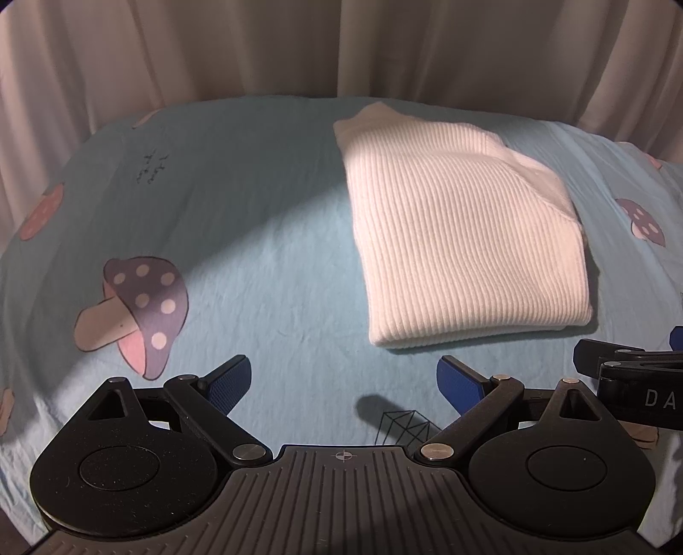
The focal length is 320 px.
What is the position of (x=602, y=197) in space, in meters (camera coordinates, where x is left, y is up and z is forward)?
(-0.359, 0.114, 0.324)

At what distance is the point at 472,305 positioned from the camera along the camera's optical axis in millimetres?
191

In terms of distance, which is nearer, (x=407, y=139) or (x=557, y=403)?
(x=557, y=403)

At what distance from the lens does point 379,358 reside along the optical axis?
0.717 feet

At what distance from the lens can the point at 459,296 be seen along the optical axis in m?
0.20

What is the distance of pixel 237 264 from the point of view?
0.858ft

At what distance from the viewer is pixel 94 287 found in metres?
0.25

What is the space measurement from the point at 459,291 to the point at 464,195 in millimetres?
103

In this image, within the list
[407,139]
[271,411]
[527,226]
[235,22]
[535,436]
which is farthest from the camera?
[235,22]

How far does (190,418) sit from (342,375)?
14.9 cm

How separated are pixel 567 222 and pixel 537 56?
1.269 ft

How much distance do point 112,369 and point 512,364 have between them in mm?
313

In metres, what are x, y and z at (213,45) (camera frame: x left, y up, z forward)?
(0.216, 0.394, 0.401)

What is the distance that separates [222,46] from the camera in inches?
15.90

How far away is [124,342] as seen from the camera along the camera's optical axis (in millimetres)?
217

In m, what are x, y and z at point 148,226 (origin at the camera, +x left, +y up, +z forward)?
(0.203, 0.056, 0.290)

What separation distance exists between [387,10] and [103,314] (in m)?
0.53

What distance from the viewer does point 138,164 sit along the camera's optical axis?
1.183 ft

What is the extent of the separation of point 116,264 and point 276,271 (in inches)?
6.76

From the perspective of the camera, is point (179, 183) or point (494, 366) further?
point (179, 183)

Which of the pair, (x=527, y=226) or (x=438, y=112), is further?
(x=438, y=112)

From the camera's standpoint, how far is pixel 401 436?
0.19m

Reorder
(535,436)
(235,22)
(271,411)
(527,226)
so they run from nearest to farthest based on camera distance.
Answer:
1. (535,436)
2. (271,411)
3. (527,226)
4. (235,22)
